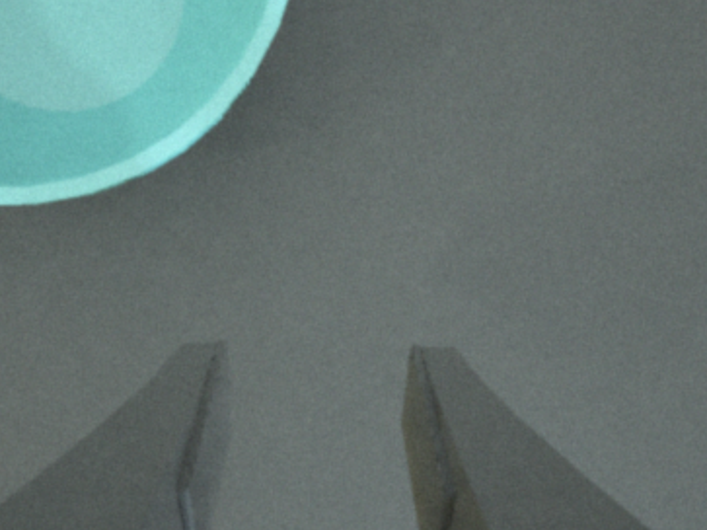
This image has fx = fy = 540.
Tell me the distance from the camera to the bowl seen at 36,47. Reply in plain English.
Its depth is about 4.8 in.

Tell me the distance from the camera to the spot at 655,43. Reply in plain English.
I'd say 6.1 in.

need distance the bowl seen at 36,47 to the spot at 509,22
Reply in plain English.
Around 4.6 in, point to point.

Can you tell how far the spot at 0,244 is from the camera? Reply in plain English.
4.9 in, roughly.

